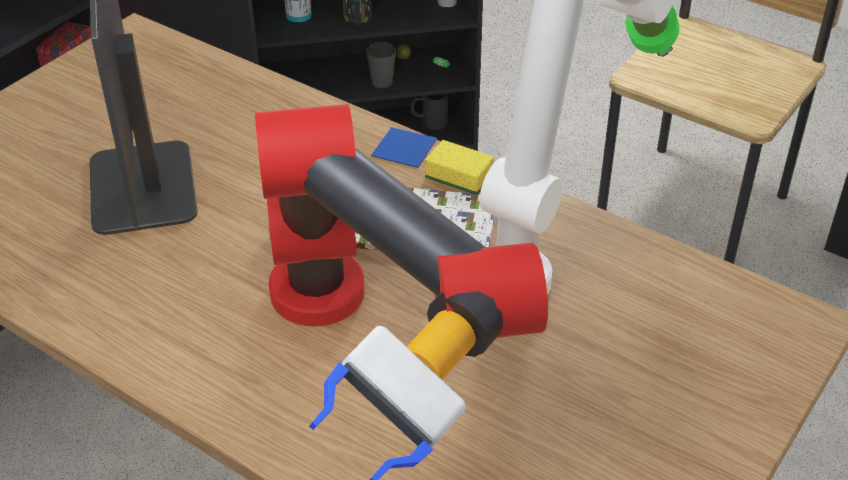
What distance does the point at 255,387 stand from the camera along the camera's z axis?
1.62m

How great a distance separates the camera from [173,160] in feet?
6.51

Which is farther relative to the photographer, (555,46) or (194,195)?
(194,195)

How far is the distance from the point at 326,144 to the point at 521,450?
0.48 meters

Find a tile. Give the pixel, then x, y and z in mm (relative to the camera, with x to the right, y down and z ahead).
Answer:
(404, 147), at (-34, -162, 2022)

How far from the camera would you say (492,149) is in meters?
3.48

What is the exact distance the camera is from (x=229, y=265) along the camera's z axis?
5.915ft

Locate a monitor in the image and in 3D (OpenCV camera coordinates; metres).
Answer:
[127, 112], at (-0.460, -0.198, 1.798)

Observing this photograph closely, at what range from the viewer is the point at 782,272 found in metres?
3.08

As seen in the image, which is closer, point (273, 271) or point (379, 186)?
point (379, 186)

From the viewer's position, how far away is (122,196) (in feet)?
6.28

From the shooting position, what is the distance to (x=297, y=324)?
1707 mm

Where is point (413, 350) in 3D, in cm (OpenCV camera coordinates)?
(-1.2, 12.2, 128.1)

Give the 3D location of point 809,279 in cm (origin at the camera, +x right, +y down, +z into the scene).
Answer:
(101.8, 10.4, 305.7)

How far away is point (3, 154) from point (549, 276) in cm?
98.4

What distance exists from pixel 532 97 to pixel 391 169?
48.2 cm

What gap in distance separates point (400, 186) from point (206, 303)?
0.47 metres

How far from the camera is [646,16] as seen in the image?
168.4 cm

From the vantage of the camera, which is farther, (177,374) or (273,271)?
(273,271)
